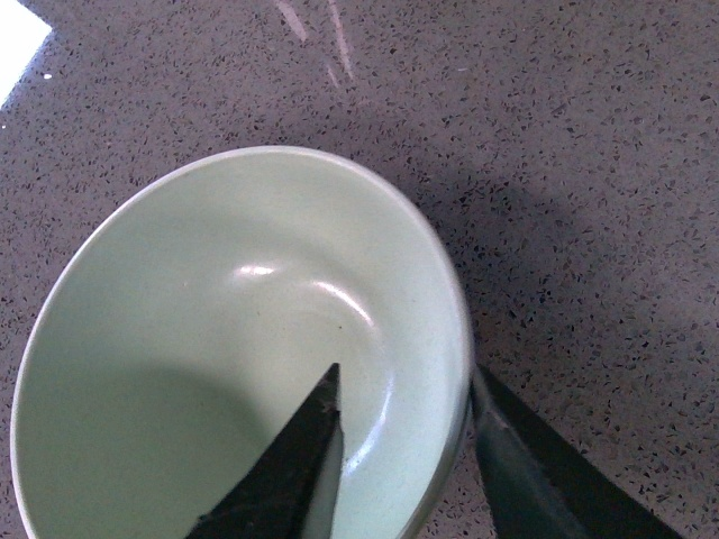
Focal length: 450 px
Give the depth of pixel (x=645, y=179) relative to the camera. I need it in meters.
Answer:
Roughly 0.175 meters
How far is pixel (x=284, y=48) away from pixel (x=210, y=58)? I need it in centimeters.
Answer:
Roughly 4.2 centimeters
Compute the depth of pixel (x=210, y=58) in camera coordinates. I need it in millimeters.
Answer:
Roughly 235 millimeters
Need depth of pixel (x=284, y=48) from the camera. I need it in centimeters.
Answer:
Roughly 22.5 centimeters
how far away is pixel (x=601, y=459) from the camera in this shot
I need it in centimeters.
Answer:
Roughly 16.2 centimeters
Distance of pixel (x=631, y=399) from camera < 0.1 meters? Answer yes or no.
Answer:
No
